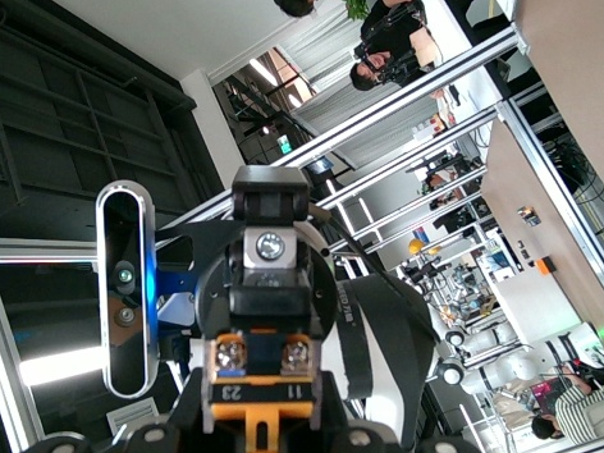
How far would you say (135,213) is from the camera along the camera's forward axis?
0.245 meters

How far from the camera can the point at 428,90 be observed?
1.200 m

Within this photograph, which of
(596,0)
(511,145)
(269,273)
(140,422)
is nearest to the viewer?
(140,422)

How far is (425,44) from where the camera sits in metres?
2.563

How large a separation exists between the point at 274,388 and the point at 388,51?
276.9 centimetres

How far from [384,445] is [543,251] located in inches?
105.10

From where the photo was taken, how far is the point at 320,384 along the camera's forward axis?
5.22 inches

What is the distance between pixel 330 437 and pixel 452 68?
119.0 centimetres

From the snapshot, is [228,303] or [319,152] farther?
[319,152]

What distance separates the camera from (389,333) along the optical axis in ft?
0.865

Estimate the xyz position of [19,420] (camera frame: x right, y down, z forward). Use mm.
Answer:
(-505, 347, 883)

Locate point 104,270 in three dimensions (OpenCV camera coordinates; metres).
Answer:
(-0.097, 0.021, 0.242)

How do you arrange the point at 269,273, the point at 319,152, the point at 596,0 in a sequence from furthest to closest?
the point at 319,152 > the point at 596,0 > the point at 269,273

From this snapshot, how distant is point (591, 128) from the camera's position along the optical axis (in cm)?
100.7

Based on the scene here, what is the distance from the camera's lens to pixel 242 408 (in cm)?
12.9

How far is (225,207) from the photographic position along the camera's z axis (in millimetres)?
1390

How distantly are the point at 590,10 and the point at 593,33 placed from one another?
0.042 metres

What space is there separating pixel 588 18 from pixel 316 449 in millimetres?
874

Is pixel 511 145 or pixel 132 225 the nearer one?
pixel 132 225

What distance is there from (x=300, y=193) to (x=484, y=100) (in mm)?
2072

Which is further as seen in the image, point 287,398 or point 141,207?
point 141,207

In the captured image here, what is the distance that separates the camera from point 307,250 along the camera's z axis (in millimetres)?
160

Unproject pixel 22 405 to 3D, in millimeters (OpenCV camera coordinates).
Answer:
(-510, 326, 899)
